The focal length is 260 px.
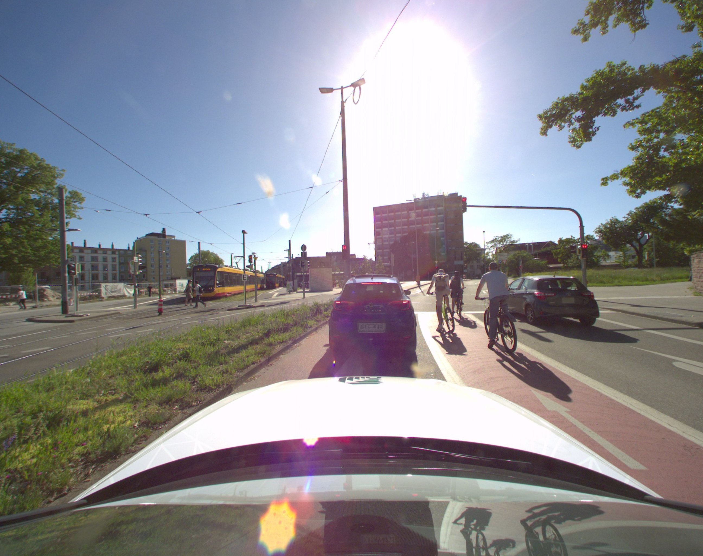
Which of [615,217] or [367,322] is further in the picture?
[615,217]

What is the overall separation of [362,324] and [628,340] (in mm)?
6170

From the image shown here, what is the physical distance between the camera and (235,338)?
20.4 ft

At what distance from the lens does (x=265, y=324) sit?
6.68 m

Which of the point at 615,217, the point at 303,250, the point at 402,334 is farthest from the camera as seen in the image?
the point at 615,217

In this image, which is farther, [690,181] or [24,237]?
[24,237]

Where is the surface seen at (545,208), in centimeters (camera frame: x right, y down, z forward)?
(1083, -383, 1505)

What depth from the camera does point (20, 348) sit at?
7008mm

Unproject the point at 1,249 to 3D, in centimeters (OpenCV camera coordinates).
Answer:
(-4110, -303, 3047)

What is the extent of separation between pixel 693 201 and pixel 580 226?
13.3ft

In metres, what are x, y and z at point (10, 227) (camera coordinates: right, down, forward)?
(-40.30, -5.62, 30.63)

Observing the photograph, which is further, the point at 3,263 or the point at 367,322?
the point at 3,263

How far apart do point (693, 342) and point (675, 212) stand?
10801 millimetres

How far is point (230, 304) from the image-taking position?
1907cm

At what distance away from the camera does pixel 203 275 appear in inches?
974

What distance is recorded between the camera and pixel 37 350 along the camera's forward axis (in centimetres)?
675

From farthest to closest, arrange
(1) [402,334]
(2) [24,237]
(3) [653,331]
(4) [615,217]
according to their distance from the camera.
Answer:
(4) [615,217], (2) [24,237], (3) [653,331], (1) [402,334]

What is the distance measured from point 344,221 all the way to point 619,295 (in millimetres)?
16854

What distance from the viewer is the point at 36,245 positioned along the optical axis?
34.4m

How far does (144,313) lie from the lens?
15.3 metres

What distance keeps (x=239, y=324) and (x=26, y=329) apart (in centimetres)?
1013

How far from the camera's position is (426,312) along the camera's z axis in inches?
442

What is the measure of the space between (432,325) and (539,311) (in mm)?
3099
